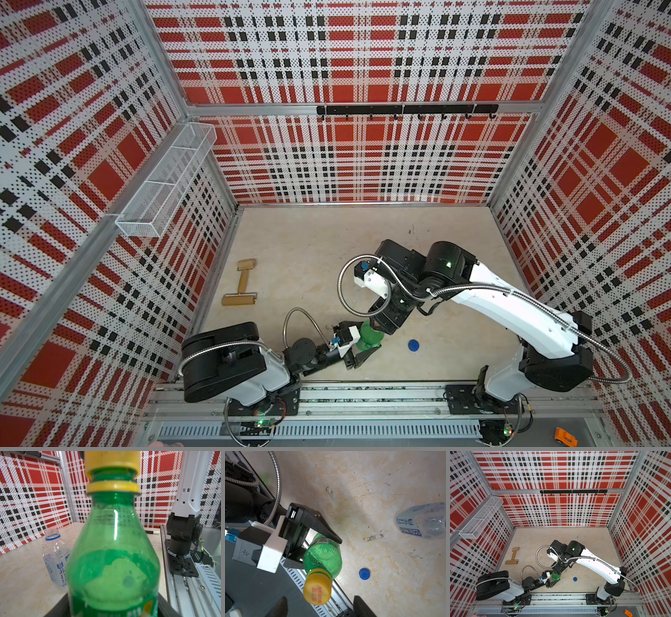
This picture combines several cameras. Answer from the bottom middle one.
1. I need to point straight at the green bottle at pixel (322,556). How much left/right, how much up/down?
0.2 centimetres to the right, 0.7 centimetres up
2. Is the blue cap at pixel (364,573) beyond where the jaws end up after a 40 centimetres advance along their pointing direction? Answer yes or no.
No
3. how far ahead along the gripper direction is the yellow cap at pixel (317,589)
1.1 centimetres
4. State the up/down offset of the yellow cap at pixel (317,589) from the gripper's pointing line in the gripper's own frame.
0.5 centimetres up
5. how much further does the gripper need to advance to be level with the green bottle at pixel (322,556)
6.4 centimetres
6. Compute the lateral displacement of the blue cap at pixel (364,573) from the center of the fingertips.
13.6 centimetres to the right
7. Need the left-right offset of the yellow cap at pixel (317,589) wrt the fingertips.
0.4 centimetres to the left
